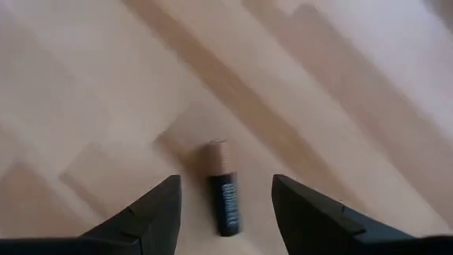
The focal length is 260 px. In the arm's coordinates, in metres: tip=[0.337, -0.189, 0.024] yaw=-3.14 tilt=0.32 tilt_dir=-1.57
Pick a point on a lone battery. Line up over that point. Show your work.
Lone battery: pixel (224, 199)
Where the gripper would land: (226, 174)
Offset right in the image ≈ -0.001 m
Offset up in the image ≈ -0.013 m
Image right, in the arm's axes = (cos(yaw), sin(yaw)) = (cos(-3.14), sin(-3.14)) = (-1.000, -0.002)
Image up, in the arm's axes = (-sin(yaw), cos(yaw)) = (0.002, -1.000)
Move = offset right × image right + offset up × image up = -0.001 × (-1.000, -0.002) + (-0.013) × (0.002, -1.000) = (0.001, 0.013) m
New position = tip + move = (0.337, -0.189) + (0.001, 0.013) = (0.338, -0.176) m
Length of the move = √(0.001² + 0.013²) = 0.013 m
Lined up before the move (within 0.02 m)? 0.013 < 0.02, so yes
